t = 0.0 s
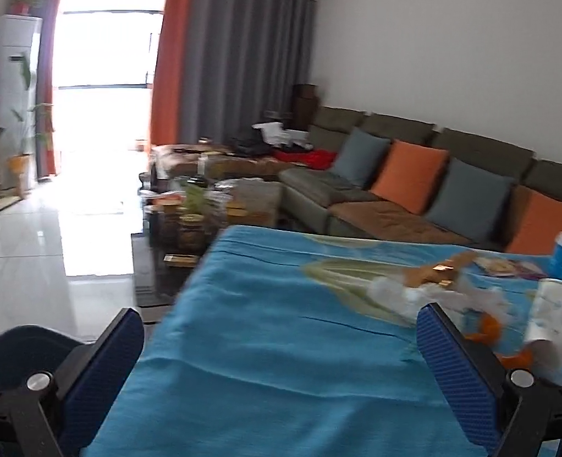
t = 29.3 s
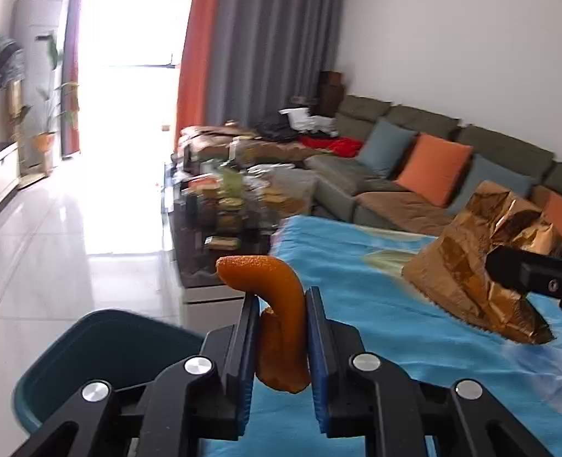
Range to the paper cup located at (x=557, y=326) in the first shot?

I'd estimate 22.4 cm.

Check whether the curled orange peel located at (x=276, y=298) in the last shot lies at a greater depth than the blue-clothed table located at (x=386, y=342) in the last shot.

No.

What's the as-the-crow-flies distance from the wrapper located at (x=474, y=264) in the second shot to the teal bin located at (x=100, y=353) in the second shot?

Just about 40.3 cm.

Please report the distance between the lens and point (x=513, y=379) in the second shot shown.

26.7 cm or so.

